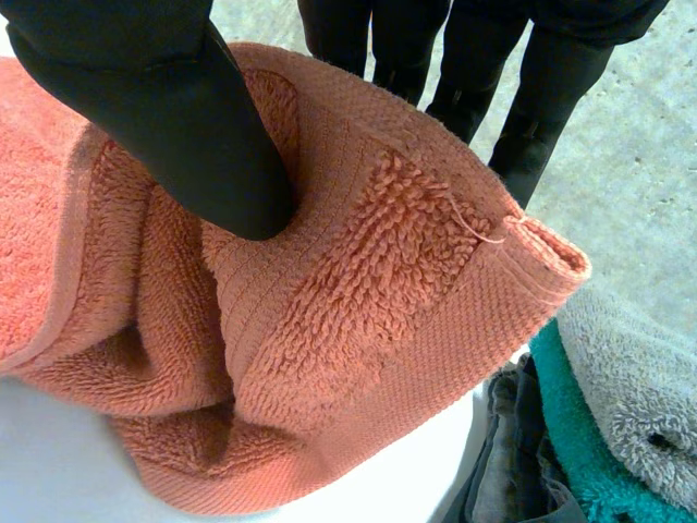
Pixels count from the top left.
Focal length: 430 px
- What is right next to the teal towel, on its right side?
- A grey towel
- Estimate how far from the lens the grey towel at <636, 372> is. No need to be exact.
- 20cm
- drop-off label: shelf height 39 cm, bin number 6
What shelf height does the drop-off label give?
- 39 cm
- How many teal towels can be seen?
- There is one teal towel.
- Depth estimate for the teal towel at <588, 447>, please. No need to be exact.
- 20cm
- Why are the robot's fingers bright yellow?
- They aren't yellow; they are black.
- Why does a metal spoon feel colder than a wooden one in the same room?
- Metal conducts heat away from your hand faster than wood does.
